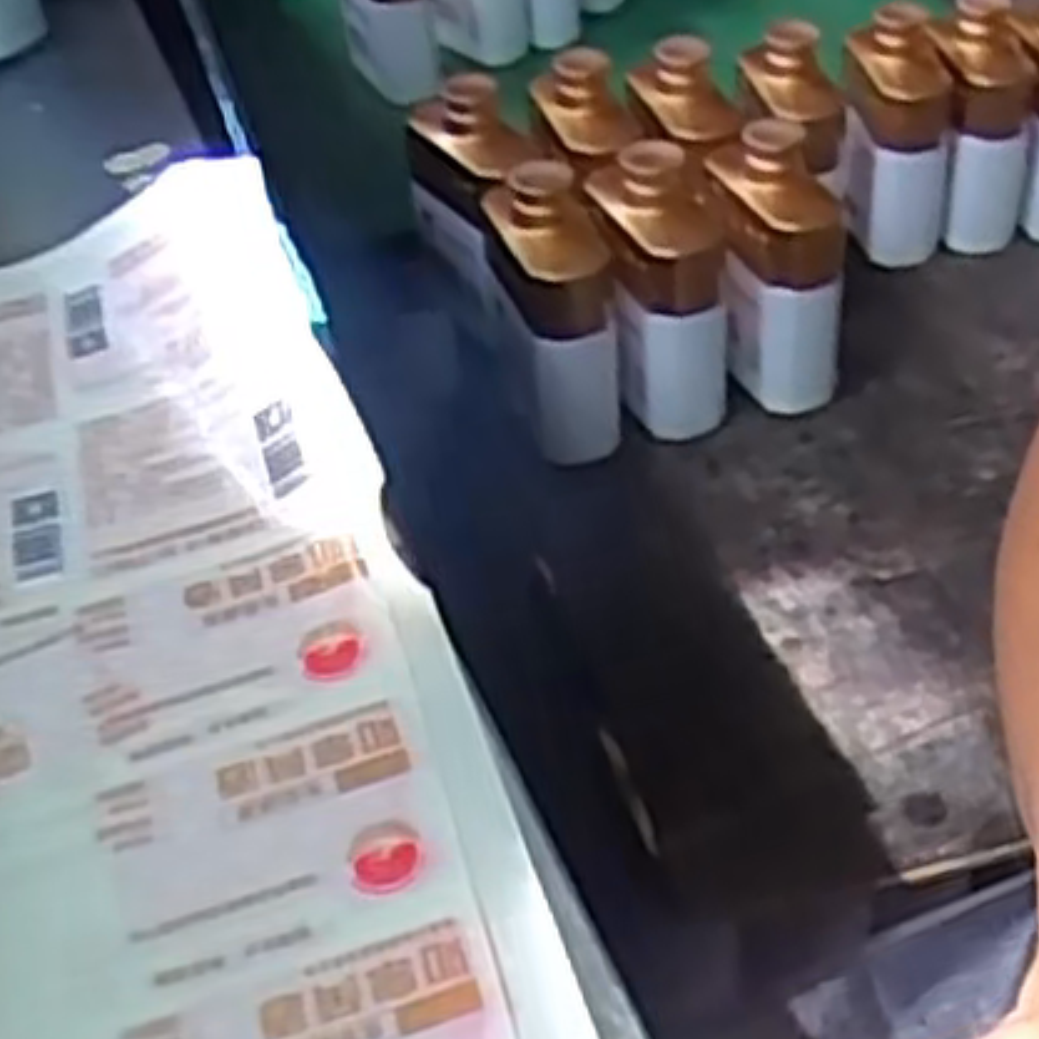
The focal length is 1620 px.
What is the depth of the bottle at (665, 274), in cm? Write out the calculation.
Opposite edges: (642, 139), (697, 440)
True span ≈ 19.0 cm
Span in the image = √((697 - 642)² + (440 - 139)²) = 306 px
Distance from the camera = focal length × true span / span in the image = 1620 × 19.0 / 306 = 100.6 cm
